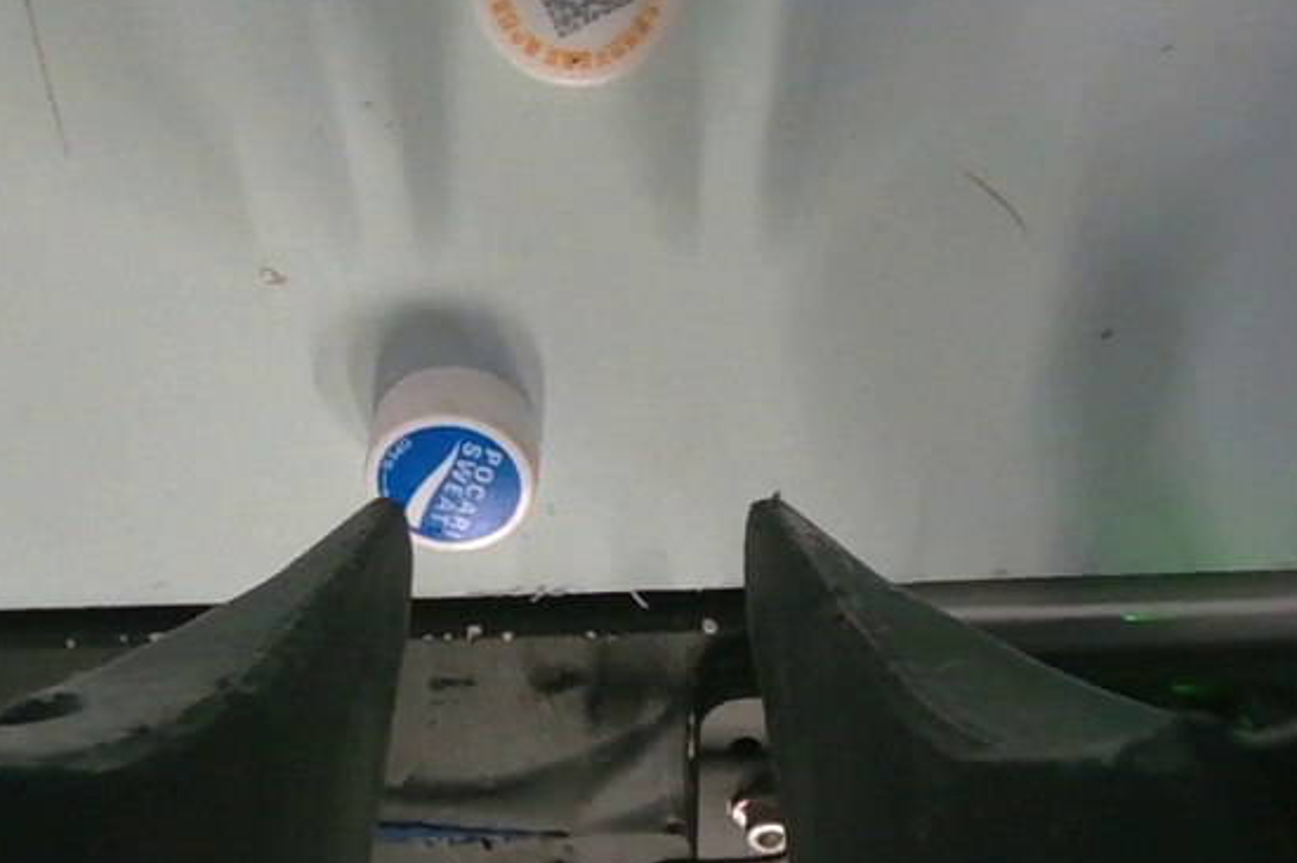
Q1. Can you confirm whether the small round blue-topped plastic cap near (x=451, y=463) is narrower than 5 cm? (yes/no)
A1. yes

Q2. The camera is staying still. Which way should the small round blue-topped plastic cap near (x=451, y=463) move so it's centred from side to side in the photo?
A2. right

